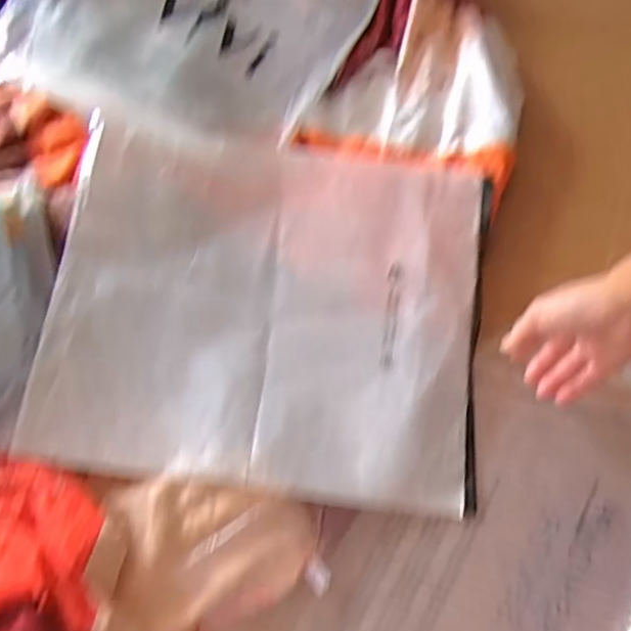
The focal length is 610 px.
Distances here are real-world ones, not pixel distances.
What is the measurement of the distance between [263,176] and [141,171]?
0.123m

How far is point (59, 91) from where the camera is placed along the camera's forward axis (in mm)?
679

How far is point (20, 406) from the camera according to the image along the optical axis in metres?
0.551

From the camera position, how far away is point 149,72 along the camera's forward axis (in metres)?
0.700

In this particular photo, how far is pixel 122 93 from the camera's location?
68.9 cm

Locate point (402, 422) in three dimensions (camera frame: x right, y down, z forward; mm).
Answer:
(79, 98, 549)

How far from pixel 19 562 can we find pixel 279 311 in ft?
1.032

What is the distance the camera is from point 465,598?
1.624 ft

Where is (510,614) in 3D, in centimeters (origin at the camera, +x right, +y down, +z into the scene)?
(15.9, 24.4, 48.5)

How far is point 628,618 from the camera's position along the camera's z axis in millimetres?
474

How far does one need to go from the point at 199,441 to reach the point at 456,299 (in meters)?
0.276

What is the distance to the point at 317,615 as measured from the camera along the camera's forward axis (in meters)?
0.497

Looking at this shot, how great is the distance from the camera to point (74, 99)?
0.684 meters

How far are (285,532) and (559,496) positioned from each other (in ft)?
0.784

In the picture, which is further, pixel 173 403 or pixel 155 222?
pixel 155 222

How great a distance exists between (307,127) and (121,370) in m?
0.336

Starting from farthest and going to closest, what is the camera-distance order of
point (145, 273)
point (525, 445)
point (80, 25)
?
point (80, 25)
point (145, 273)
point (525, 445)

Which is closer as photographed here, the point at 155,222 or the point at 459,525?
the point at 459,525

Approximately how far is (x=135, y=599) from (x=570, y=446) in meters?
0.397

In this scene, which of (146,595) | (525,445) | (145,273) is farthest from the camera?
(145,273)

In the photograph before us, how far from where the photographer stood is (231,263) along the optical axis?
24.03 inches

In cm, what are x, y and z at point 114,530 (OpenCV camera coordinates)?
(-17.0, 18.1, 49.6)

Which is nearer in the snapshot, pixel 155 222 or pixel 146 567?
pixel 146 567
